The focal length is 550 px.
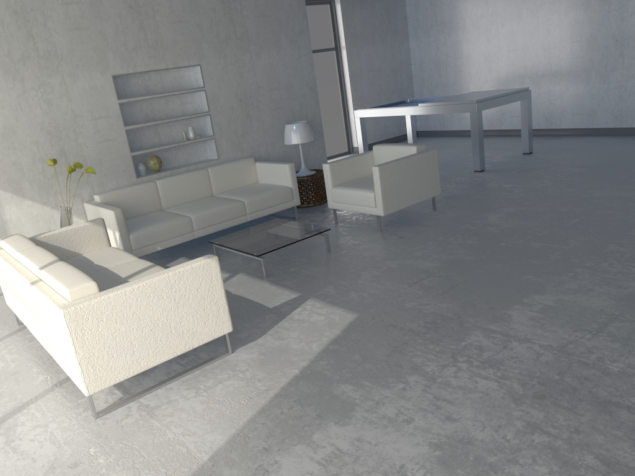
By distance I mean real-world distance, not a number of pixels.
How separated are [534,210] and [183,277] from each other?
11.0 feet

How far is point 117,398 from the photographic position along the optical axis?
279cm

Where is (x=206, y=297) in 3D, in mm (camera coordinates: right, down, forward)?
(-578, 309, 2869)

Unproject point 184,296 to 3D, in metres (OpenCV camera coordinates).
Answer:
(-0.67, 0.30, 2.79)

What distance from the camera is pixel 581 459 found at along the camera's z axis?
1940 millimetres

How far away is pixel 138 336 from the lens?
2.66 m

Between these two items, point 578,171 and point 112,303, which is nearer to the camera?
point 112,303

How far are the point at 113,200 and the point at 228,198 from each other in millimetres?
1059

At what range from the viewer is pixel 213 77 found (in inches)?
227

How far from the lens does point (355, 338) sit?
3042 mm

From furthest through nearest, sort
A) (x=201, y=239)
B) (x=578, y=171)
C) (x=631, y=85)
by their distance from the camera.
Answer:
(x=631, y=85) → (x=578, y=171) → (x=201, y=239)

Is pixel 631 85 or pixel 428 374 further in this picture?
pixel 631 85

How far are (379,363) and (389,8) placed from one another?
26.7ft

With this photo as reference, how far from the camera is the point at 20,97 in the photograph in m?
4.69

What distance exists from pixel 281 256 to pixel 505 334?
86.8 inches

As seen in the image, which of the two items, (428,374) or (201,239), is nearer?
(428,374)

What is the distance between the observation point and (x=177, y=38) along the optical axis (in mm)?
5473

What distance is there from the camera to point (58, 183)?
15.3 ft

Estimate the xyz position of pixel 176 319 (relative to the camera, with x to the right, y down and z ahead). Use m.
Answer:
(-0.71, 0.41, 2.78)

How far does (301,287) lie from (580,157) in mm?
4458

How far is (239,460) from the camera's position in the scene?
220 cm

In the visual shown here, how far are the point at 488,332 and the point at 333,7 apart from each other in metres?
7.30

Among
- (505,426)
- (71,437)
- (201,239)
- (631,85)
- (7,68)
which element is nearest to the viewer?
(505,426)
